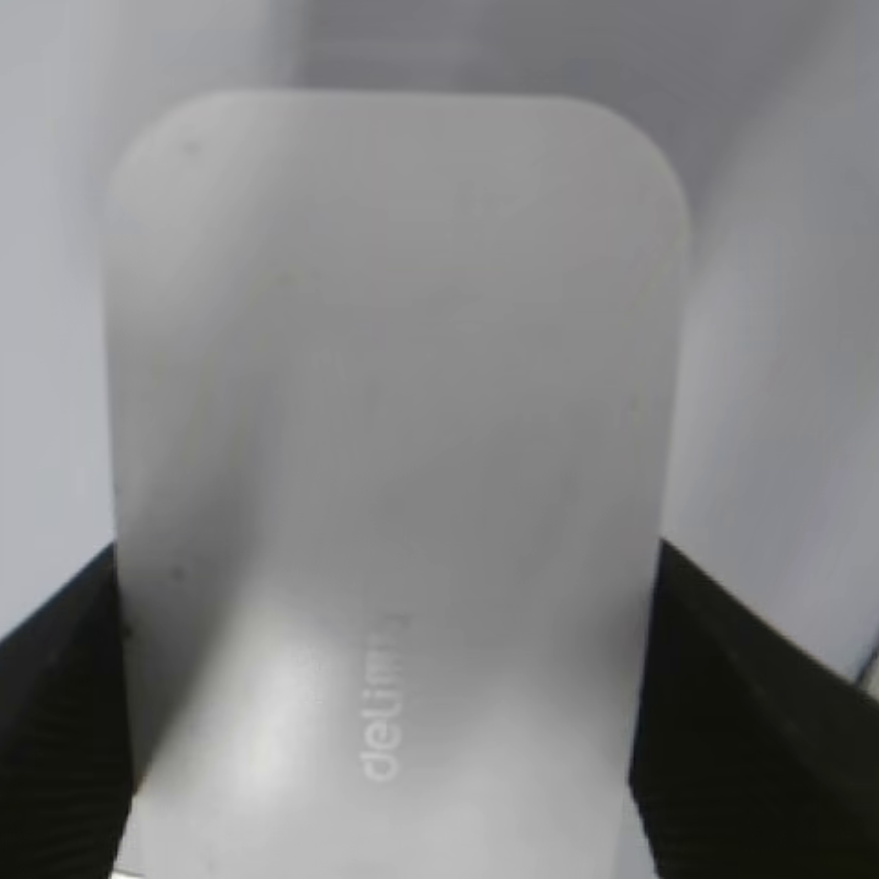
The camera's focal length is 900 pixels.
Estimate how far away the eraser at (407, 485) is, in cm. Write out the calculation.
Actual size ≈ 5.9 cm
Opposite edges: (114, 485), (661, 485)
Apparent size = 661 − 114 = 547 px
Depth = focal length × actual size ÷ apparent size = 900 × 5.9 ÷ 547 = 9.7 cm
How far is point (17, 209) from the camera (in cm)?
18.1
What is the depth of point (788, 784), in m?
0.070
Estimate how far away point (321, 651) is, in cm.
10.0
